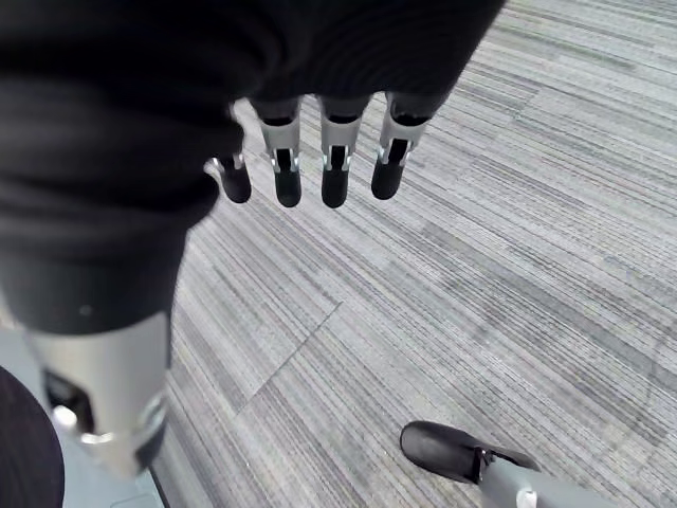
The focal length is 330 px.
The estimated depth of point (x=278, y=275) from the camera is 719 millimetres.
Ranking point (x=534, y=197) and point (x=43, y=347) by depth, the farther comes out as point (x=534, y=197).
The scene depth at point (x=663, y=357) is 465 millimetres.
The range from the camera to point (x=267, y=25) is 56 millimetres.
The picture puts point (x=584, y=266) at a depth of 540 millimetres.
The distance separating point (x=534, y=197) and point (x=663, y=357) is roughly 310 millimetres.
